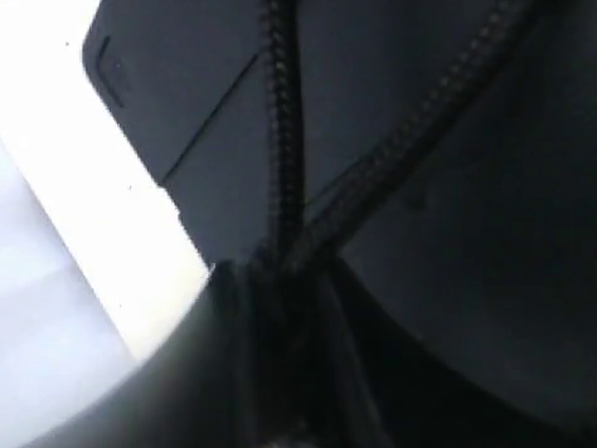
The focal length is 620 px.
(1) How far off is the spot at pixel (456, 150) from whoever took this picture? Answer in cm.
Solution: I'd estimate 12.6 centimetres.
(2) Depth of the spot at pixel (556, 389) from the viewer? Answer in cm.
Solution: Approximately 13.6 centimetres.
(3) In this picture, how far from the camera is the spot at pixel (147, 107)? Answer in cm.
Solution: It's 19.7 centimetres away.
